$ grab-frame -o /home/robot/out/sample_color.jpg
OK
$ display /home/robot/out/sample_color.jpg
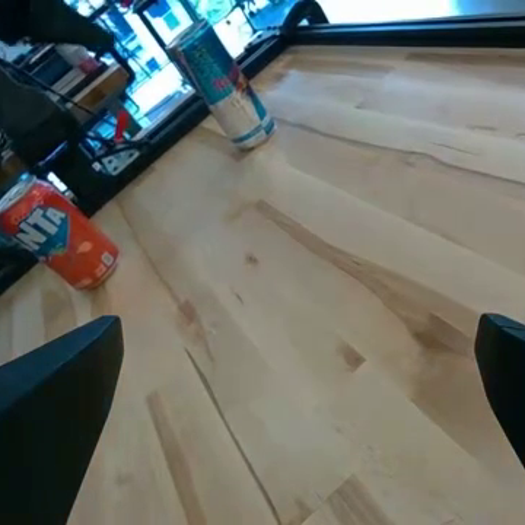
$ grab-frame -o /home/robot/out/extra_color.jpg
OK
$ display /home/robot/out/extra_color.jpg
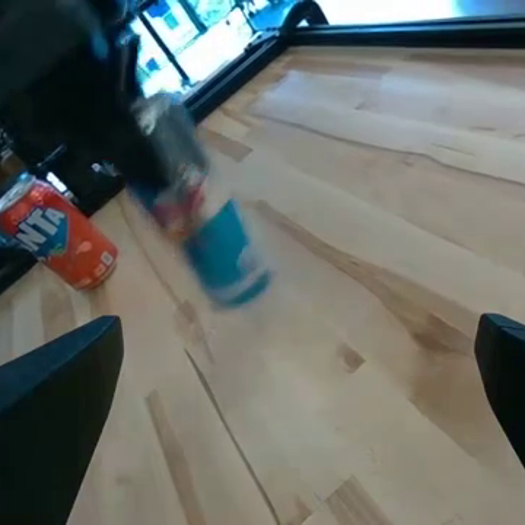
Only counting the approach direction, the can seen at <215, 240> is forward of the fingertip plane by seventeen centimetres.
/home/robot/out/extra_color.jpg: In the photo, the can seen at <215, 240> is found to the left of the gripper.
